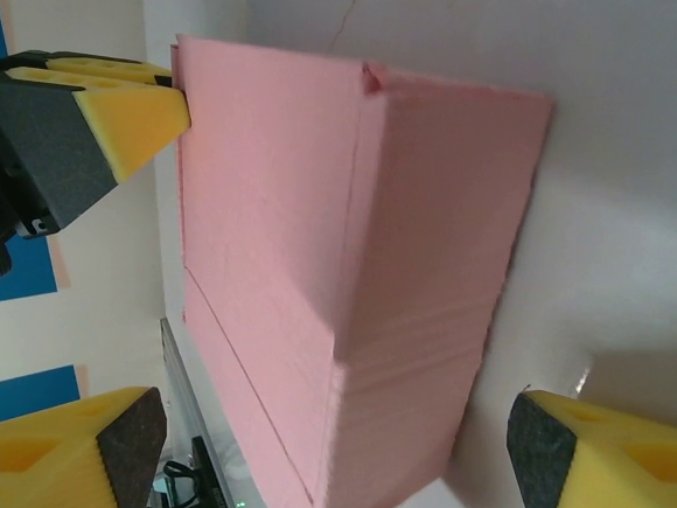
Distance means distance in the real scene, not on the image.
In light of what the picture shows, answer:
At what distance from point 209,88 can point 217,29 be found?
13.3cm

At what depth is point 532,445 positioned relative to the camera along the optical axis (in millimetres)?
86

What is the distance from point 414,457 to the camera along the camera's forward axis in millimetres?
118

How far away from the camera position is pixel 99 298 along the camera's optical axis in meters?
0.616

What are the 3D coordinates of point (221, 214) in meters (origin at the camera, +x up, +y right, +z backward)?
(0.014, -0.040, -0.157)

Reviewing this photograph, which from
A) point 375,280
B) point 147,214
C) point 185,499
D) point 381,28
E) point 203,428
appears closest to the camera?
point 375,280

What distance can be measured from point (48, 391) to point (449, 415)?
2.322 ft

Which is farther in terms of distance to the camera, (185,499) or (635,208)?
(185,499)

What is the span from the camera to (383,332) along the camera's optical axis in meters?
0.091

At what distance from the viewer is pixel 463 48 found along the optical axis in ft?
0.341

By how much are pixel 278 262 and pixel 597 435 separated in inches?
2.97

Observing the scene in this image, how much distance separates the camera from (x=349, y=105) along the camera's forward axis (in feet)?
0.253

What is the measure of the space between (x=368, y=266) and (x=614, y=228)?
0.144 ft

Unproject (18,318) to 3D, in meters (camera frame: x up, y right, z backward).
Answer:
(-0.083, -0.412, -0.578)

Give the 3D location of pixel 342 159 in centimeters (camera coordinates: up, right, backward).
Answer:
(1.7, 0.1, -8.2)

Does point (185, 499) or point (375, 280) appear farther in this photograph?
point (185, 499)

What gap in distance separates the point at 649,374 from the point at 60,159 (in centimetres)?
18.9

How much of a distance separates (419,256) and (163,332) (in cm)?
65.1

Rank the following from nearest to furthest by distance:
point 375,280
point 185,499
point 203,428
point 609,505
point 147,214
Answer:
1. point 609,505
2. point 375,280
3. point 185,499
4. point 203,428
5. point 147,214

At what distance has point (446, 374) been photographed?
0.356 ft

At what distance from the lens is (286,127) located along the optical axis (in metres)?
0.102

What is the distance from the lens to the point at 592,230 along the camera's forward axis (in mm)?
85

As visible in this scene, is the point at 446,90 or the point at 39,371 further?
the point at 39,371
